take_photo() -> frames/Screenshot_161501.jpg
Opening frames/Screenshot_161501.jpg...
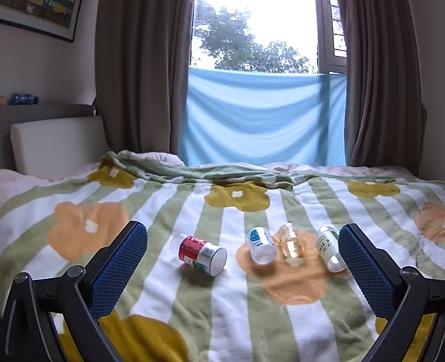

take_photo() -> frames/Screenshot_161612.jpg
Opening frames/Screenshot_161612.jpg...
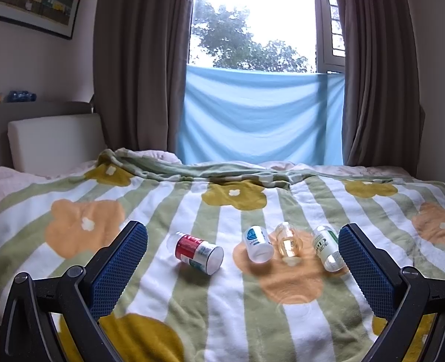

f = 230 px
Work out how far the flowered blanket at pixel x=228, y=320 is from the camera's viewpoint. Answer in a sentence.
From the viewpoint of this photo, the flowered blanket at pixel x=228, y=320 is 341 millimetres away.
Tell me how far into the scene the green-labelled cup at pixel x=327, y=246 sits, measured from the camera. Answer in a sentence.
The z-distance from the camera to the green-labelled cup at pixel x=327, y=246 is 448 millimetres.
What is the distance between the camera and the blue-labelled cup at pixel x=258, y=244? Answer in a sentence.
From the lens, the blue-labelled cup at pixel x=258, y=244 is about 495 millimetres away.
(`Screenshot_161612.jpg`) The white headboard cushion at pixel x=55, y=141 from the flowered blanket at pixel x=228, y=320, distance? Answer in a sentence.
Going straight from the white headboard cushion at pixel x=55, y=141 to the flowered blanket at pixel x=228, y=320 covers 1011 millimetres.
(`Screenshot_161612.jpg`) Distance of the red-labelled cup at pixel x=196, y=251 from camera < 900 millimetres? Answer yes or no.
Yes.
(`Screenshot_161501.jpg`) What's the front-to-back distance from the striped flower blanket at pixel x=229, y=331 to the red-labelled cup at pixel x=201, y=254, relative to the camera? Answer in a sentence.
From the viewpoint, the red-labelled cup at pixel x=201, y=254 is farther than the striped flower blanket at pixel x=229, y=331 by approximately 143 millimetres.
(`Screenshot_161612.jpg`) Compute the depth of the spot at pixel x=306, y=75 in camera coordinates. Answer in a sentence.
The distance between the lens and the spot at pixel x=306, y=75 is 1288 millimetres.
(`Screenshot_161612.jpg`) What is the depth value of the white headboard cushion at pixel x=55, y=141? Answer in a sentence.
Measured from the camera, the white headboard cushion at pixel x=55, y=141 is 838 millimetres away.
